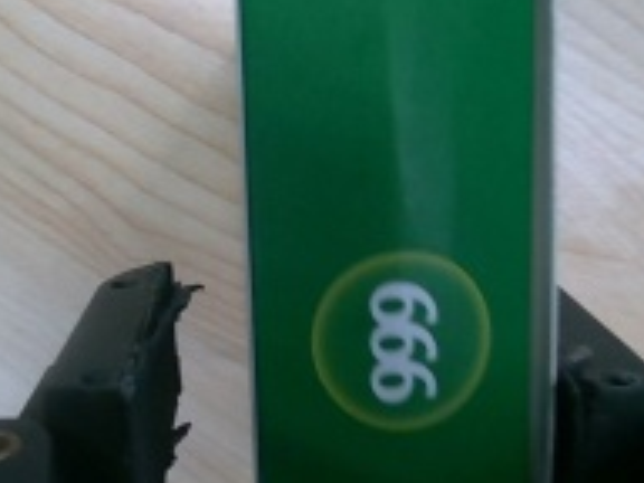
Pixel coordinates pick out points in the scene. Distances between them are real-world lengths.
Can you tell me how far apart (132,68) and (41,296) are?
0.228 ft

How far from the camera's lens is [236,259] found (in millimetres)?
206

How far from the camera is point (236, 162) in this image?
0.202 meters

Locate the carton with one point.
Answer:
[394,216]

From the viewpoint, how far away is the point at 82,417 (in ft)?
0.237

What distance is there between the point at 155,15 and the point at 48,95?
37 millimetres

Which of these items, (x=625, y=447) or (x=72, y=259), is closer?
(x=625, y=447)

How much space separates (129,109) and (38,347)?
0.242 ft

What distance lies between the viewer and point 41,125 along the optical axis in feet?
0.647

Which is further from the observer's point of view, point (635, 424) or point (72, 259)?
point (72, 259)

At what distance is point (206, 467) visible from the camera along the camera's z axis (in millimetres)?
214

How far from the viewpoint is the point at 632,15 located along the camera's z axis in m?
0.205

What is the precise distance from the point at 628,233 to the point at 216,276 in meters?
0.117

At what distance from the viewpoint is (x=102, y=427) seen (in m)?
0.072

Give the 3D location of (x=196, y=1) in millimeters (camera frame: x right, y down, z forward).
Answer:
(-34, -64, 196)

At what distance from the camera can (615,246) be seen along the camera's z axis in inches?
8.40

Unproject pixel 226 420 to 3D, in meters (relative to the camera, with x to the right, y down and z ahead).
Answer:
(-0.029, 0.053, 0.213)
